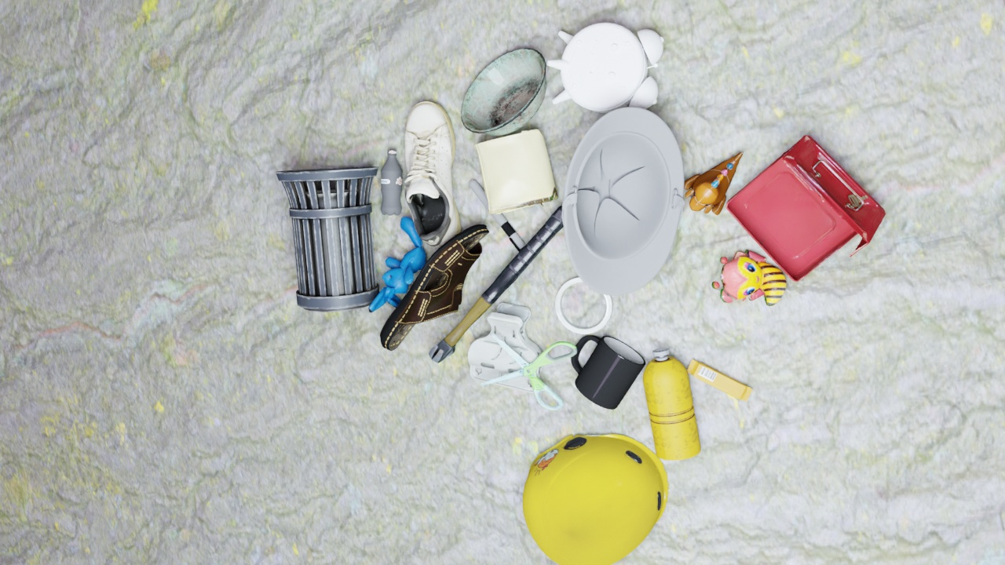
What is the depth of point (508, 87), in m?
1.087
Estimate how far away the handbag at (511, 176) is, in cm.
113.4
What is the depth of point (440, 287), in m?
1.146
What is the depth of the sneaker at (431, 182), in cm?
116.6
